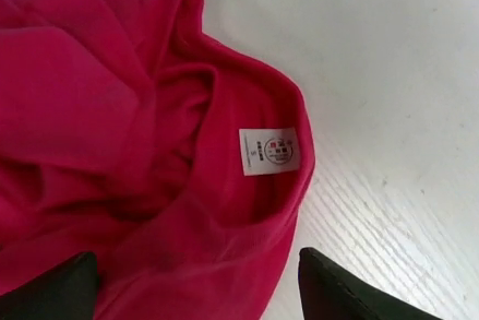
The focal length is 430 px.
For the label to end up at the red fabric @ (83, 133), does it shift right or left?
Answer: left
Is the label narrow enough to fit between gripper fingers opened all the way to 0.012 meters? (Y/N)
Answer: N
